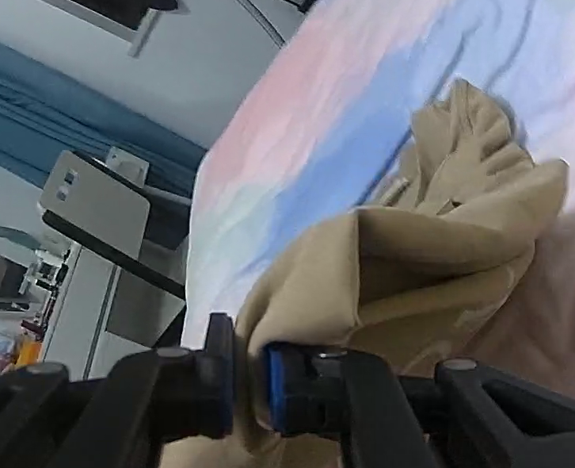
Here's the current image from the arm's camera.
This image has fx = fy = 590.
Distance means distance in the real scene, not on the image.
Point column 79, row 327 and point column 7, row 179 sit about 1.0 metres from each other.
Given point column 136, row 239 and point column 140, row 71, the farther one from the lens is point column 140, row 71.
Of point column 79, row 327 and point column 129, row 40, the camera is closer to point column 79, row 327.
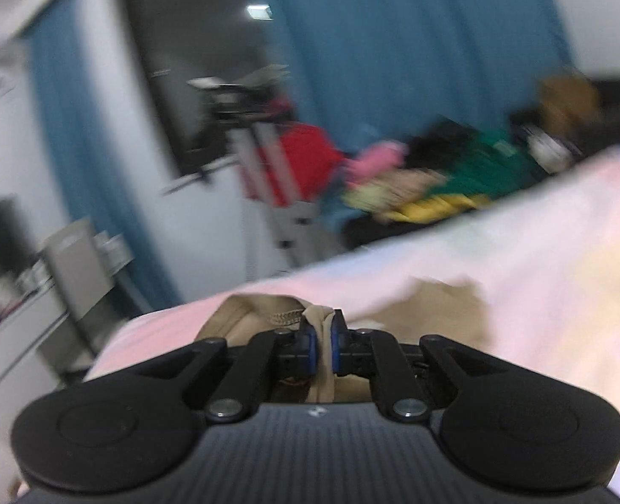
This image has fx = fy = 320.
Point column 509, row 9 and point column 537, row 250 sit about 1.6 metres from each other.
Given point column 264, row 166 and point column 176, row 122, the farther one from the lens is point column 176, row 122.
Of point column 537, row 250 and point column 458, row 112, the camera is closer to point column 537, row 250.
